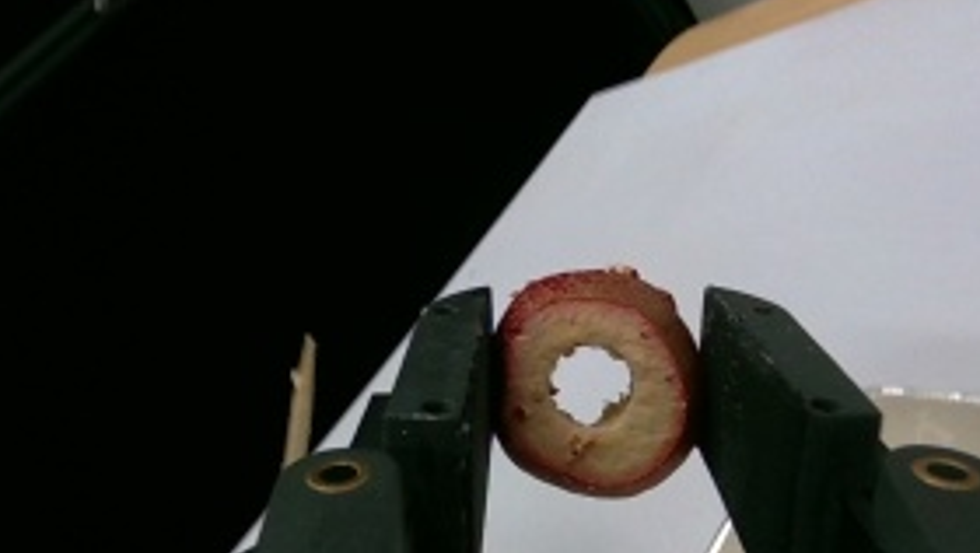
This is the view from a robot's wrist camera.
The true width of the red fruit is 23mm.
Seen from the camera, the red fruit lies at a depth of 85mm.
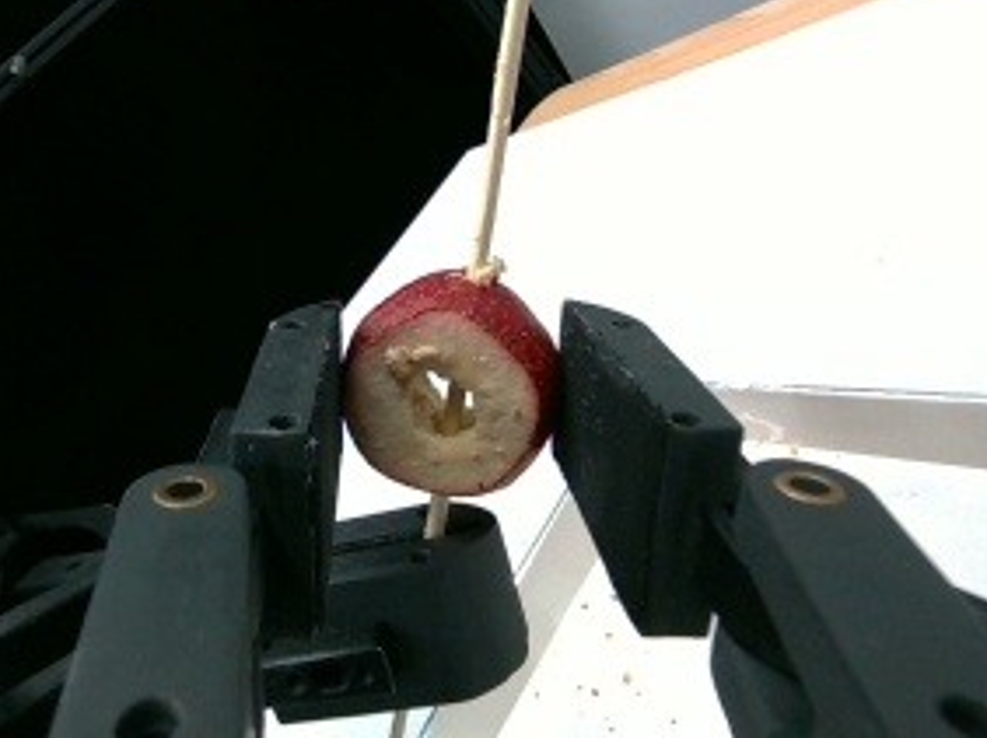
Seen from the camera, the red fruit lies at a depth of 85mm.
